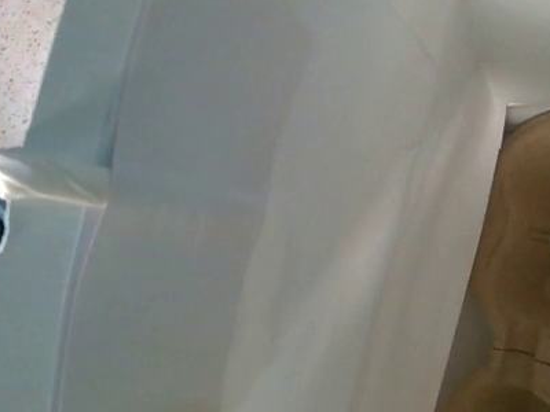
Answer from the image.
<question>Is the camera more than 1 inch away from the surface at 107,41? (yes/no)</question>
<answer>yes</answer>
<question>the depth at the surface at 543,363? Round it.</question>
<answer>0.23 meters</answer>
